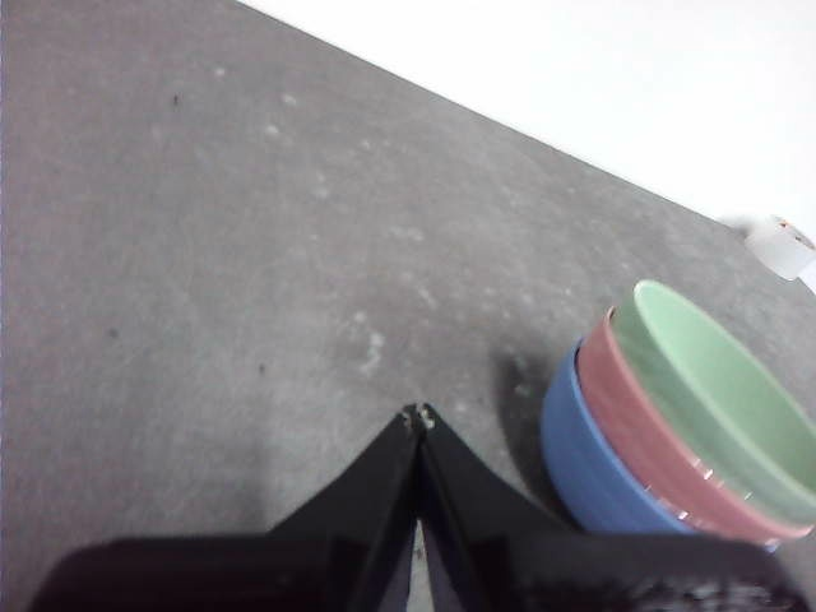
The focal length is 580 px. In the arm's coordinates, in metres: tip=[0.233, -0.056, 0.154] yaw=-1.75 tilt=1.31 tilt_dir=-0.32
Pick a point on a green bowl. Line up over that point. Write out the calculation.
Green bowl: at (704, 398)
Going straight down, the gripper lands: below the picture
Error right in the picture ~ 0.152 m
Error up in the picture ~ 0.101 m
Picture right, in the arm's axes = (cos(yaw), sin(yaw)) = (cos(-1.75), sin(-1.75)) = (-0.178, -0.984)
Picture up, in the arm's axes = (-sin(yaw), cos(yaw)) = (0.984, -0.178)
Move = error right * picture right + error up * picture up = 0.152 * (-0.178, -0.984) + 0.101 * (0.984, -0.178) = (0.072, -0.168) m
Goal = tip + move = (0.233, -0.056) + (0.072, -0.168) = (0.305, -0.224) m
Distance to move = sqrt(0.072**2 + (-0.168)**2) = 0.183 m
Lined up before the move (within 0.02 m)? 0.183 >= 0.02, so no
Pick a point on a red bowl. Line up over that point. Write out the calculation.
Red bowl: at (641, 436)
Going straight down, the gripper lands: below the picture
Error right in the picture ~ 0.149 m
Error up in the picture ~ 0.104 m
Picture right, in the arm's axes = (cos(yaw), sin(yaw)) = (cos(-1.75), sin(-1.75)) = (-0.178, -0.984)
Picture up, in the arm's axes = (-sin(yaw), cos(yaw)) = (0.984, -0.178)
Move = error right * picture right + error up * picture up = 0.149 * (-0.178, -0.984) + 0.104 * (0.984, -0.178) = (0.076, -0.165) m
Goal = tip + move = (0.233, -0.056) + (0.076, -0.165) = (0.309, -0.221) m
Distance to move = sqrt(0.076**2 + (-0.165)**2) = 0.182 m
Lined up before the move (within 0.02 m)? 0.182 >= 0.02, so no
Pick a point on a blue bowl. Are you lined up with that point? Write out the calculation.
Blue bowl: at (599, 490)
Going straight down, the gripper lands: below the picture
Error right in the picture ~ 0.155 m
Error up in the picture ~ 0.100 m
Picture right, in the arm's axes = (cos(yaw), sin(yaw)) = (cos(-1.75), sin(-1.75)) = (-0.178, -0.984)
Picture up, in the arm's axes = (-sin(yaw), cos(yaw)) = (0.984, -0.178)
Move = error right * picture right + error up * picture up = 0.155 * (-0.178, -0.984) + 0.100 * (0.984, -0.178) = (0.071, -0.170) m
Goal = tip + move = (0.233, -0.056) + (0.071, -0.170) = (0.304, -0.226) m
Distance to move = sqrt(0.071**2 + (-0.170)**2) = 0.184 m
Lined up (within 0.02 m)? 0.184 >= 0.02, so no
